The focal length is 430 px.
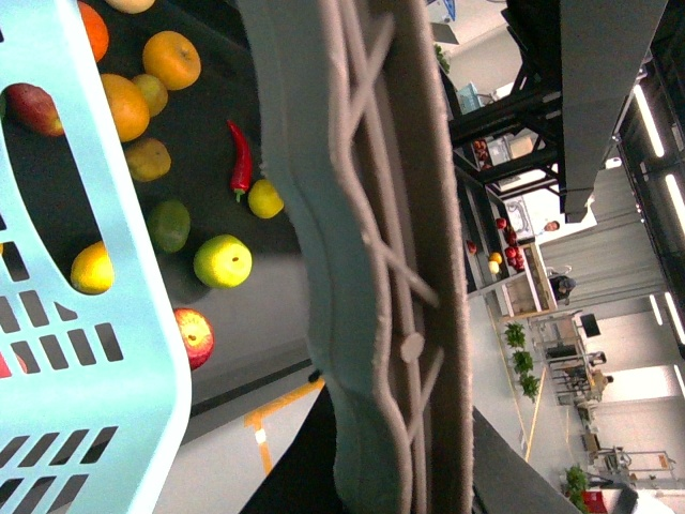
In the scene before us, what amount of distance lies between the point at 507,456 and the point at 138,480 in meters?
0.185

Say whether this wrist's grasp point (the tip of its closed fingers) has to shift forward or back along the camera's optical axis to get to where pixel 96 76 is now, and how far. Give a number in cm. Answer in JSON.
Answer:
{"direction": "forward", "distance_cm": 9.2}

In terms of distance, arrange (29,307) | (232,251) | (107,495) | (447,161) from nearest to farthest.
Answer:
1. (447,161)
2. (107,495)
3. (29,307)
4. (232,251)

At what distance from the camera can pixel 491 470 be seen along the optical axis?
66 millimetres

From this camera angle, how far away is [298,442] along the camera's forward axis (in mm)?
69

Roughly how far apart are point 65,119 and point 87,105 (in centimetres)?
1.3

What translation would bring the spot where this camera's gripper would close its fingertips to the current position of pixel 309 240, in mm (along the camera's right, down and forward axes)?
(-14, -25, -34)

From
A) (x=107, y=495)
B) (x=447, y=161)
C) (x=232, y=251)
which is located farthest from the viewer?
(x=232, y=251)

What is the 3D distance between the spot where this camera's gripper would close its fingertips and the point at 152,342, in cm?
16.5

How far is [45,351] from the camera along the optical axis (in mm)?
244

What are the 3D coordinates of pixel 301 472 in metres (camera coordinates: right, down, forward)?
(-0.006, 0.032, 0.064)

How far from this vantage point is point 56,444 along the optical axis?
8.58 inches

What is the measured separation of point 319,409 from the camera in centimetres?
7.6

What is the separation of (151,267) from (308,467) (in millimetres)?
178

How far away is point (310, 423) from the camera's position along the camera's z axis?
0.240 ft

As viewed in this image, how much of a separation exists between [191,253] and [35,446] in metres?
0.416

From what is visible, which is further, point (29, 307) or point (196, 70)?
point (196, 70)

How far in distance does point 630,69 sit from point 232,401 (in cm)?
71.9

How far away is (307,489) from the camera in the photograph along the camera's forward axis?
0.200 ft

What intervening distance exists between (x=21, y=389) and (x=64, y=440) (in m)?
0.058

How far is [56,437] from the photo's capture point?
223mm

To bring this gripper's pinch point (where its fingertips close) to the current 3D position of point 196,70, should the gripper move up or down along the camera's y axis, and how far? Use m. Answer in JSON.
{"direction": "up", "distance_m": 0.315}

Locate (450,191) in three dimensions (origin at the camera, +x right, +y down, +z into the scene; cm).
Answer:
(1.7, -1.1, 6.6)

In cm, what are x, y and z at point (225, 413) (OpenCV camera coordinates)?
(-15.4, 20.2, 56.3)

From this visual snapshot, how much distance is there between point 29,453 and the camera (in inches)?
8.63

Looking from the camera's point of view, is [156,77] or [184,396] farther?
[156,77]

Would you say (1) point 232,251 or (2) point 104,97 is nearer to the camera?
(2) point 104,97
